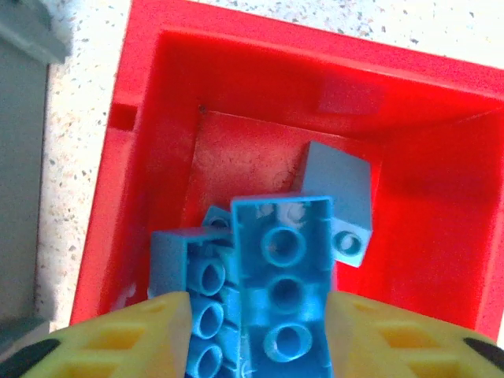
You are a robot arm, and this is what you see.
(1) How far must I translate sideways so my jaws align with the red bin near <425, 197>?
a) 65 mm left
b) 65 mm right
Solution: b)
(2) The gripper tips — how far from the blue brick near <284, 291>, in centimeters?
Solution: 1.4 cm.
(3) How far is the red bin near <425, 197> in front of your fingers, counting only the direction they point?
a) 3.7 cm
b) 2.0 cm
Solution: a)
